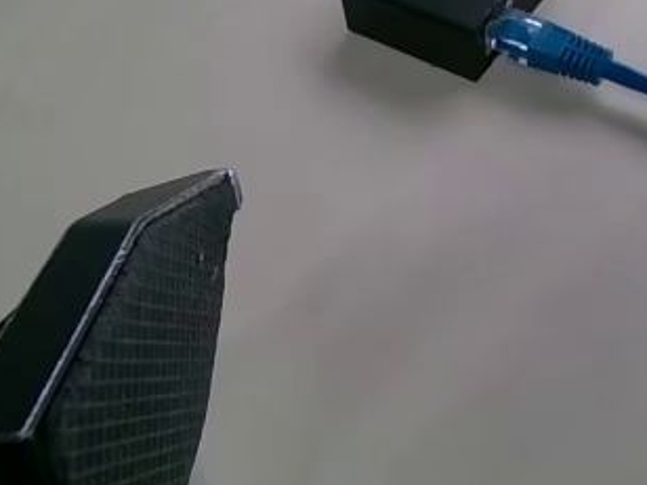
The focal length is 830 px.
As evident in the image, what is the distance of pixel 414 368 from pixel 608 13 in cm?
10.6

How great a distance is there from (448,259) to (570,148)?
0.134 feet

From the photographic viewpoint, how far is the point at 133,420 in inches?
2.90

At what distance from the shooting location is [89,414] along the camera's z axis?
6.8 centimetres

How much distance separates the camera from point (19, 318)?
0.232 feet

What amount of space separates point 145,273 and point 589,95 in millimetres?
146

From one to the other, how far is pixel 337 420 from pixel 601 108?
0.096 metres

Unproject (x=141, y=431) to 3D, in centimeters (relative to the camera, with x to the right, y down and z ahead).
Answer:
(-1.5, 1.6, 7.5)

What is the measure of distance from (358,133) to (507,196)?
0.041 metres

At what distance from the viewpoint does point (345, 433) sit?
0.158 m

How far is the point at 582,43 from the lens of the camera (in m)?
0.190

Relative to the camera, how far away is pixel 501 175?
0.185 meters

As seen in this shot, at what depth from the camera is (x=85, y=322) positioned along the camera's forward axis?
0.226 ft

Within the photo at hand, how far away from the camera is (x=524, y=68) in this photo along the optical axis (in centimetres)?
20.1

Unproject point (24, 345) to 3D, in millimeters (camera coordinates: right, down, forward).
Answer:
(-23, 8, 68)

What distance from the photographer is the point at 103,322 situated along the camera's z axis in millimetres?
70

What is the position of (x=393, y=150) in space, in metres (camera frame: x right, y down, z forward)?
(0.017, -0.022, 0.195)
